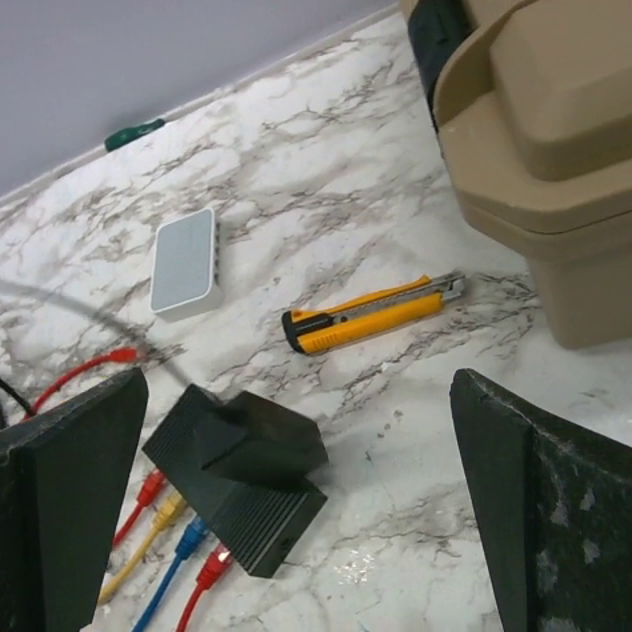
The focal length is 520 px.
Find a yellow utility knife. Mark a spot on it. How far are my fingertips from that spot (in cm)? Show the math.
Where the fingertips would meet: pixel (295, 384), depth ≈ 14.9 cm
Yellow utility knife: pixel (314, 331), depth ≈ 40.2 cm
Forward = object depth − fingertip depth = 40.2 − 14.9 = 25.3 cm
Right of the fingertips ≈ 0.4 cm
Down from the fingertips ≈ -0.8 cm
Straight-line distance = √(forward² + right² + down²) = √(25.3² + 0.4² + (-0.8)²) = 25.3 cm
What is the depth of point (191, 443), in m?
0.39
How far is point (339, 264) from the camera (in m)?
0.44
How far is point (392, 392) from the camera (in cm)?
37.1
